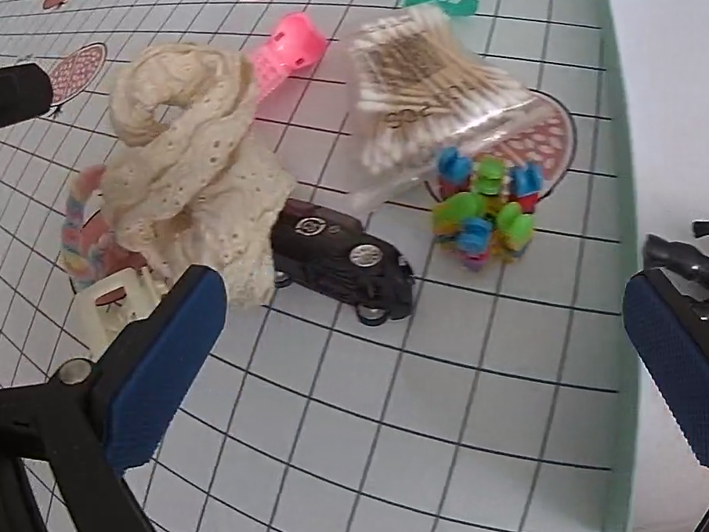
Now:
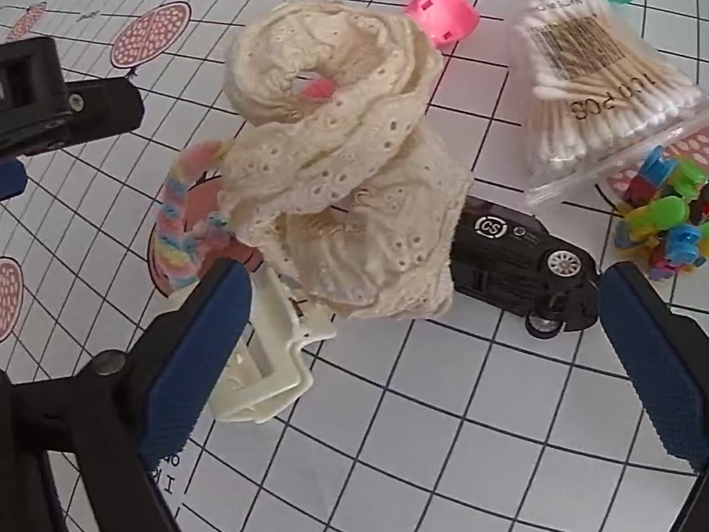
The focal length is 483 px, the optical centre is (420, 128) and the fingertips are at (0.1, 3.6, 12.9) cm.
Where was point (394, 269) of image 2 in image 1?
[221, 261]
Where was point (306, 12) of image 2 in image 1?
[165, 53]
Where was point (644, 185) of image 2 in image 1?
[445, 183]
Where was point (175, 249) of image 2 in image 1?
[77, 256]
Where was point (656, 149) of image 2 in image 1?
[457, 149]
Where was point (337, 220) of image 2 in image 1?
[187, 224]
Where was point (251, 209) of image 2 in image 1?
[120, 218]
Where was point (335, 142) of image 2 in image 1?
[172, 159]
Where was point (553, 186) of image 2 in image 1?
[374, 188]
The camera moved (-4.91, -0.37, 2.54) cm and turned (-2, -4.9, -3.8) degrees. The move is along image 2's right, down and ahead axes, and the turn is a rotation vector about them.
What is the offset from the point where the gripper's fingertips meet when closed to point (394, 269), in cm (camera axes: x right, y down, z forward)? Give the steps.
Same point in image 1: (221, 261)
Lens distortion: too large to triangulate
Estimated depth: about 12.8 cm
Right of the camera: about -0.7 cm
Down from the camera: about 3.9 cm
From the fingertips = (right, down, depth) - fingertips = (-0.7, 3.9, 12.8) - (0.1, 3.6, 12.9) = (-0.8, 0.3, -0.1) cm
Between the fingers? yes
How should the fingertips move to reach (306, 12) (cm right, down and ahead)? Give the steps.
Same point in image 1: (165, 53)
Lens distortion: too large to triangulate
Estimated depth: about 16.4 cm
Right of the camera: about -4.0 cm
Down from the camera: about -4.1 cm
From the fingertips = (right, down, depth) - fingertips = (-4.0, -4.1, 16.4) - (0.1, 3.6, 12.9) = (-4.1, -7.7, 3.5) cm
Between the fingers? no
